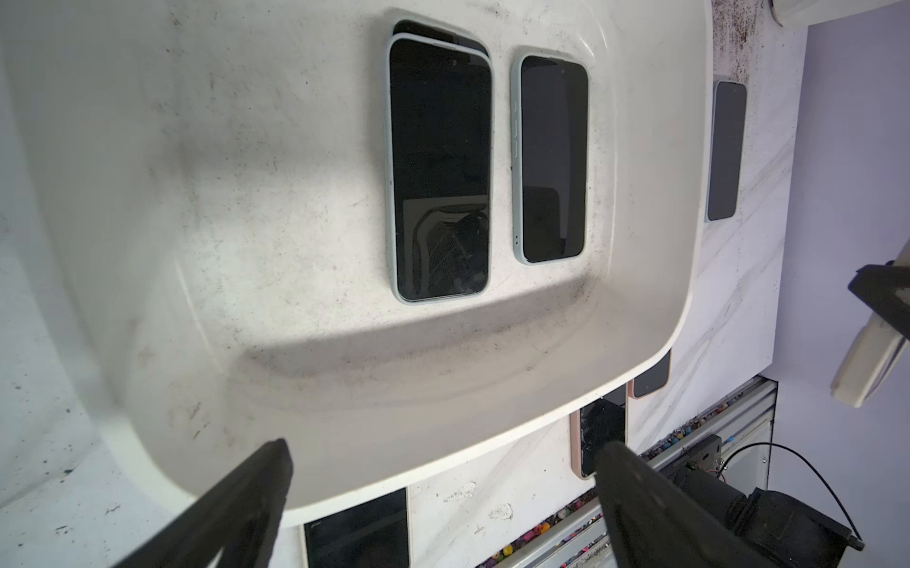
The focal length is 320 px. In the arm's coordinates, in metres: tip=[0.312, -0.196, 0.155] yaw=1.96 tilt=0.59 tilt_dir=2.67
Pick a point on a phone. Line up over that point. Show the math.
Phone: at (548, 79)
Where the gripper would land: (356, 341)
Error right in the picture ≈ 0.149 m
Error up in the picture ≈ 0.182 m
Picture right, in the arm's axes = (cos(yaw), sin(yaw)) = (cos(1.96), sin(1.96)) = (-0.379, 0.925)
Picture up, in the arm's axes = (-sin(yaw), cos(yaw)) = (-0.925, -0.379)
Move = error right * picture right + error up * picture up = 0.149 * (-0.379, 0.925) + 0.182 * (-0.925, -0.379) = (-0.225, 0.069) m
Goal = tip + move = (0.312, -0.196) + (-0.225, 0.069) = (0.087, -0.127) m
Distance to move = sqrt((-0.225)^2 + 0.069^2) = 0.235 m
Already lined up (within 0.02 m)? 0.235 >= 0.02, so no
